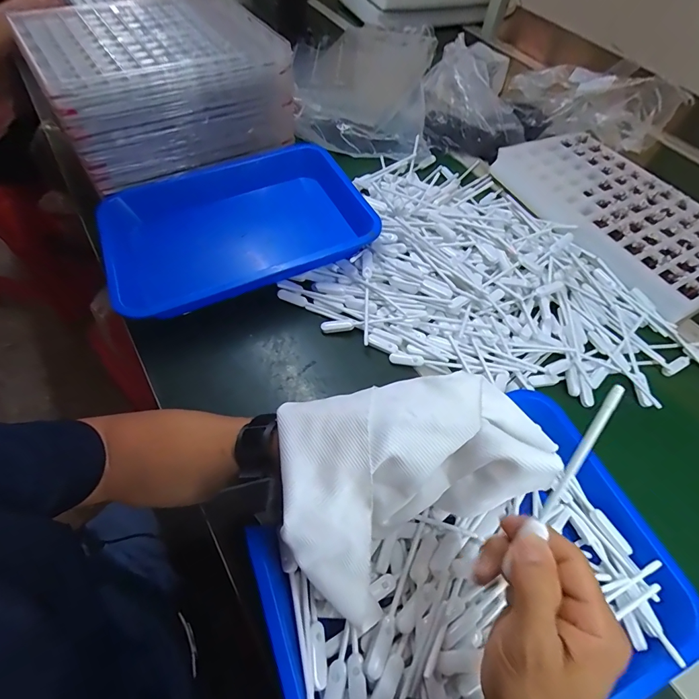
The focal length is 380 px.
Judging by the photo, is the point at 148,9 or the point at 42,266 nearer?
the point at 148,9

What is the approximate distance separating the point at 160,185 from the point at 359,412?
0.51 metres

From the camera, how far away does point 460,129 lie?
78.0cm

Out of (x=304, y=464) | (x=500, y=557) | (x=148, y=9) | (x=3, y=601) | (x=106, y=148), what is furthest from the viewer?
(x=148, y=9)

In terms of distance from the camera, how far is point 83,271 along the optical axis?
50.91 inches

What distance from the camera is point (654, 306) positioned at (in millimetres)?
579

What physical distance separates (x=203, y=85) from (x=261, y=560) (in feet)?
2.08

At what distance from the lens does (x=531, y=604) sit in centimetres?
22.4

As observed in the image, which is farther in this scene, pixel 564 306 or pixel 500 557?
pixel 564 306

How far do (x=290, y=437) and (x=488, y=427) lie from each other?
6.52 inches

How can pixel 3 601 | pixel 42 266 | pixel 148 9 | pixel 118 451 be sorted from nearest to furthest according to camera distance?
pixel 3 601 → pixel 118 451 → pixel 148 9 → pixel 42 266

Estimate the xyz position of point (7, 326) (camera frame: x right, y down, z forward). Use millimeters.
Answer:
(-1067, -72, 1186)

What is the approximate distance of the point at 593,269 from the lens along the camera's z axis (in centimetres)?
63.0

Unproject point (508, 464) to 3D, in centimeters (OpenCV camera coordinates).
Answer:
(12.3, 8.8, 29.3)

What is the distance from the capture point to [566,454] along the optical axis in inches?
16.83

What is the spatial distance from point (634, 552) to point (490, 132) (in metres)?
0.77

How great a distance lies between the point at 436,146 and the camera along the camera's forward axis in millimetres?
805

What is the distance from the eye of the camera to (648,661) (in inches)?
12.60

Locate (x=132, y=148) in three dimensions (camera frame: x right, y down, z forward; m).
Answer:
(-0.312, -0.288, 0.546)

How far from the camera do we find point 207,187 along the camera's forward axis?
0.62 metres

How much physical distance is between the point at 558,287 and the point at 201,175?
580mm

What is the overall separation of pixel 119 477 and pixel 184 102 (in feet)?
1.73

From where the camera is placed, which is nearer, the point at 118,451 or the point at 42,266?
the point at 118,451
